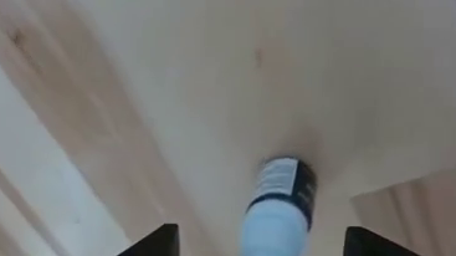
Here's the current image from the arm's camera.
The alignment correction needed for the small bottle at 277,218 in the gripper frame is 0.002 m right and 0.009 m up.
